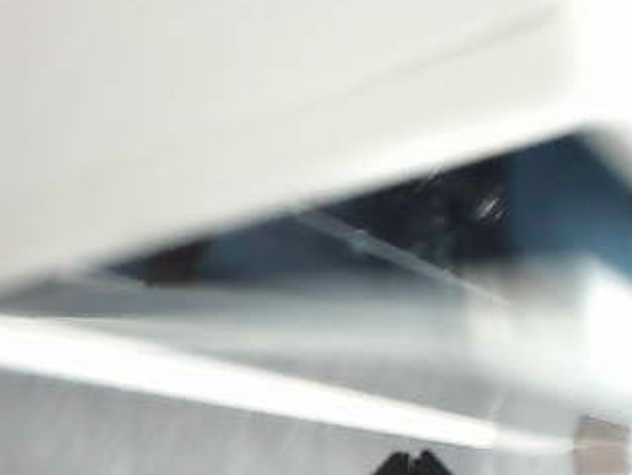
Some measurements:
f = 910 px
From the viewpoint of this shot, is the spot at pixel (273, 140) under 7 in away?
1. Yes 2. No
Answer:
1. Yes
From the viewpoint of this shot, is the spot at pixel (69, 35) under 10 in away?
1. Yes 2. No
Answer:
1. Yes
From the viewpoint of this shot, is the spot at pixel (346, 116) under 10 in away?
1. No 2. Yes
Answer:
2. Yes
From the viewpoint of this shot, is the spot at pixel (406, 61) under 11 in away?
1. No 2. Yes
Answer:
2. Yes
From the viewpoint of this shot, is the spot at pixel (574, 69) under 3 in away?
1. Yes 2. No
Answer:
2. No
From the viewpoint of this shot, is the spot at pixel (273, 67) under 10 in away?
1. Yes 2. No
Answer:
1. Yes
